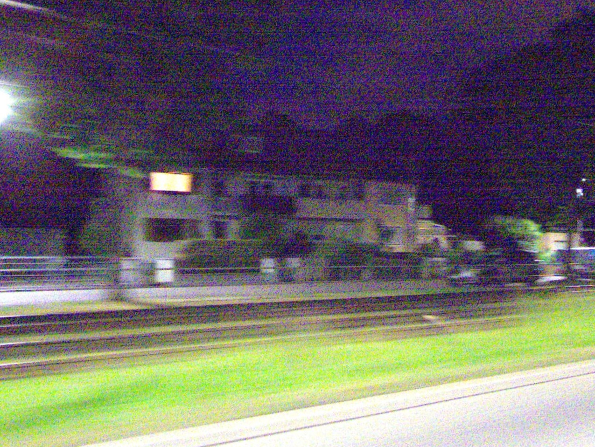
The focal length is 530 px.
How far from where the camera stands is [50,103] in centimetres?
1302

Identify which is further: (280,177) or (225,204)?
(280,177)

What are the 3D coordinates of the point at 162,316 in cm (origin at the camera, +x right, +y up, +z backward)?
(-272, -179, -1060)

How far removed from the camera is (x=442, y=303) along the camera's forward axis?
1358 centimetres

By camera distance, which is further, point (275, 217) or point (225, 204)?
point (225, 204)

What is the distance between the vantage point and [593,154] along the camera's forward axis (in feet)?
83.9

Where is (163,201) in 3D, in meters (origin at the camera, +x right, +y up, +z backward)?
(-7.62, 1.17, -30.15)

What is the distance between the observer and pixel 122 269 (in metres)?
14.0

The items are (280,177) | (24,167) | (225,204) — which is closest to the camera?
(225,204)

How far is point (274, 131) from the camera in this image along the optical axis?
37.1 metres

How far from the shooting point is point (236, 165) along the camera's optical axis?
108ft

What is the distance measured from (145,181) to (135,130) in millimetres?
13929

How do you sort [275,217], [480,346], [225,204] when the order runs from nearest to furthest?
[480,346], [275,217], [225,204]

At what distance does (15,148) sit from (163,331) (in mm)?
65508

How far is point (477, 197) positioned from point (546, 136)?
36541 mm

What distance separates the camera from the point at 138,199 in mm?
29524

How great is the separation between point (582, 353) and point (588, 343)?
0.78 metres

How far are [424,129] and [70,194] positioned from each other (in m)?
46.7

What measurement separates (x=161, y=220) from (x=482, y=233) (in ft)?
73.8

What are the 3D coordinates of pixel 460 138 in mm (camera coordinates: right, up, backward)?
(16460, 8293, -54256)

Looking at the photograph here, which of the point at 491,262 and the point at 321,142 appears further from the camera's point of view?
the point at 321,142

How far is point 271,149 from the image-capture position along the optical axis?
34571mm

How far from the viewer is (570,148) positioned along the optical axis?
22528 mm
